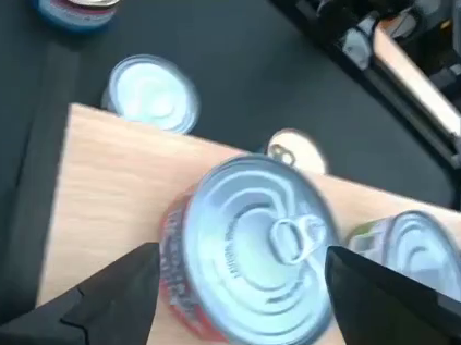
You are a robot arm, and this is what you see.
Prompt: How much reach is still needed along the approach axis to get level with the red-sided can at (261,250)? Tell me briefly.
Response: 1.5 inches forward.

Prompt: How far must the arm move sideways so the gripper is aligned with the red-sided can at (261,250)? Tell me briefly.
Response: Probably 0.4 inches right.

